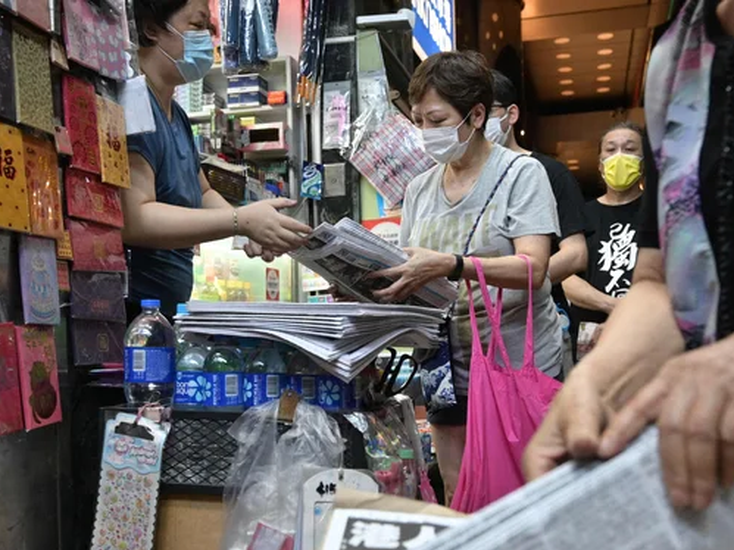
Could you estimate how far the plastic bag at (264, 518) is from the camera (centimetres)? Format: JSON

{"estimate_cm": 211.0}

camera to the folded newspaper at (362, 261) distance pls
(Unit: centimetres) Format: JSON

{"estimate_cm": 239.7}

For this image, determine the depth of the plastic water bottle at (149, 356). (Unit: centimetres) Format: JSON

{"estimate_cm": 225.7}

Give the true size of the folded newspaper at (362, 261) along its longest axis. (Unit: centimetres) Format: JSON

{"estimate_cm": 33.1}

